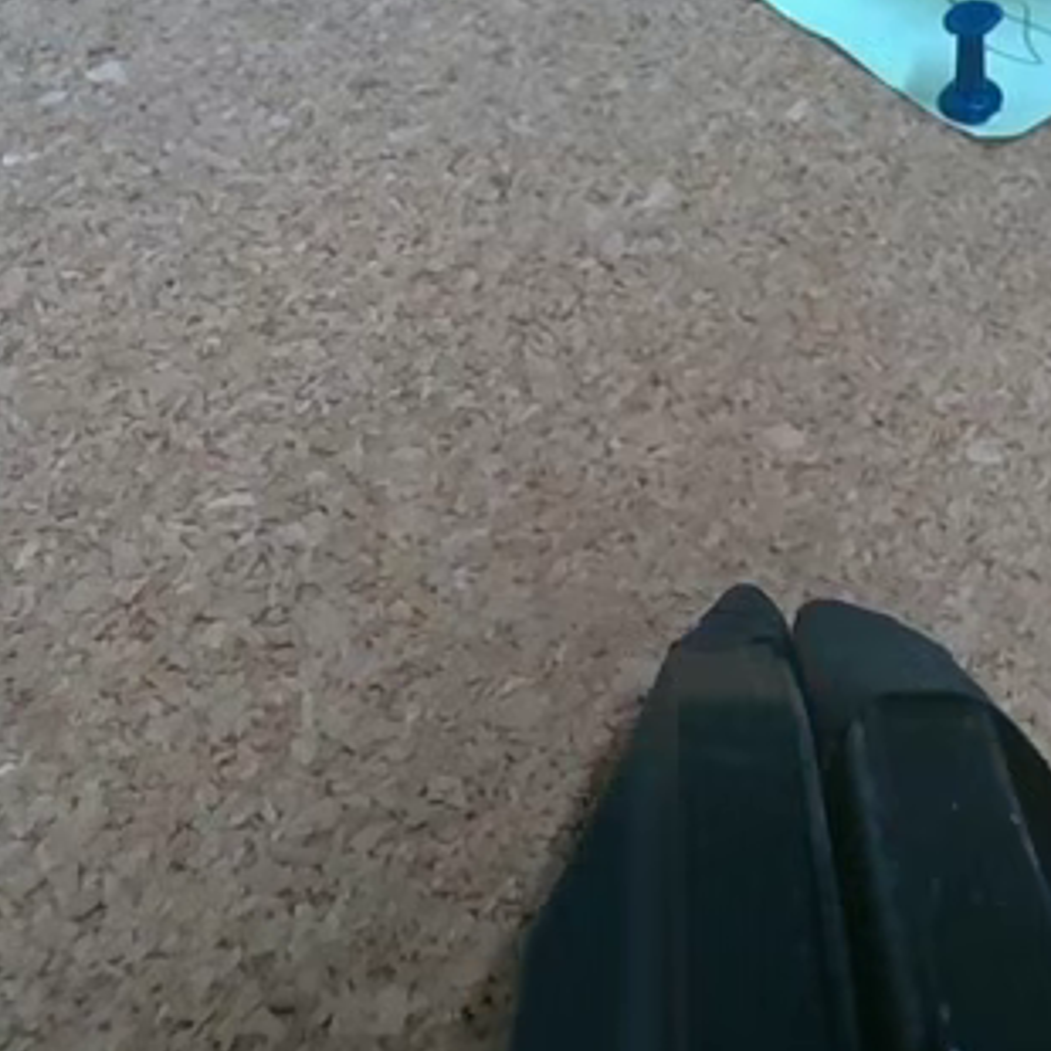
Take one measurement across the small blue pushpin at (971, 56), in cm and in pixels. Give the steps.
Actual size ≈ 1.4 cm
Opposite edges: (971, 1), (971, 123)
Apparent size = 123 − 1 = 122 px
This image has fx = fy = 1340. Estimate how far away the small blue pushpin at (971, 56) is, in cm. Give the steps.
Distance = focal length × actual size / apparent size = 1340 × 1.4 / 122 = 15.4 cm
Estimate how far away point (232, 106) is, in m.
0.141
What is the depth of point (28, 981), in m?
0.084
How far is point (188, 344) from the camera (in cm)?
11.9
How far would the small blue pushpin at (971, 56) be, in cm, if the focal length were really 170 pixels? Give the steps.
Distance = focal length × actual size / apparent size = 170 × 1.4 / 122 = 2.0 cm
